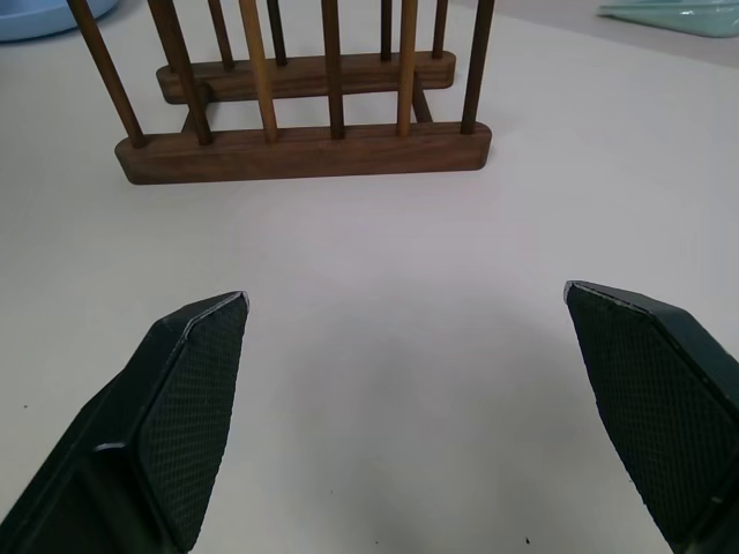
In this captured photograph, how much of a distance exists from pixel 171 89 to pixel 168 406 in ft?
1.02

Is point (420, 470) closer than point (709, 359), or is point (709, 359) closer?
point (709, 359)

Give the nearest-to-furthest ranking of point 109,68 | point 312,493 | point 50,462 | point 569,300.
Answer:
1. point 50,462
2. point 569,300
3. point 312,493
4. point 109,68

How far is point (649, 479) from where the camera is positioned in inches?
2.86

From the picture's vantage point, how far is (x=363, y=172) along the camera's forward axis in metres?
0.26

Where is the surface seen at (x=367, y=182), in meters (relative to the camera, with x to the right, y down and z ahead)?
(0.001, -0.053, 0.259)

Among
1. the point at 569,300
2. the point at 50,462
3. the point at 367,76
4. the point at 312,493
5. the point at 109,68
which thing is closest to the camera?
the point at 50,462

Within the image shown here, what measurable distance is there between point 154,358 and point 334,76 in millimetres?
194

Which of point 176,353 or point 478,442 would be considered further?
point 478,442

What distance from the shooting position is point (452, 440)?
14.9cm

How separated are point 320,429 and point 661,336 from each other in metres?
0.11

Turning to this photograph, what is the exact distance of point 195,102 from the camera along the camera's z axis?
23.3 cm

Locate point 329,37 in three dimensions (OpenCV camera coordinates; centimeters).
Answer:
(-1.7, -11.2, 21.2)

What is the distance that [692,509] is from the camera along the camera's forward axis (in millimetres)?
63

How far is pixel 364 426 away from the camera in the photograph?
0.510ft

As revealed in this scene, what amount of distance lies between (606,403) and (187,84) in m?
0.23

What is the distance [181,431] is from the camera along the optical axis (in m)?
0.07

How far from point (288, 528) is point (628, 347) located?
110mm

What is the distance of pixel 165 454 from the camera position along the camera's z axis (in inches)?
2.46

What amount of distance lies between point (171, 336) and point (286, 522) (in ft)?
0.30

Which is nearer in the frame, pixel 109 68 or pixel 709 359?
pixel 709 359

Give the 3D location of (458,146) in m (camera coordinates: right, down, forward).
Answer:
(0.052, -0.072, 0.252)

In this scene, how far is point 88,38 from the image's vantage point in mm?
206
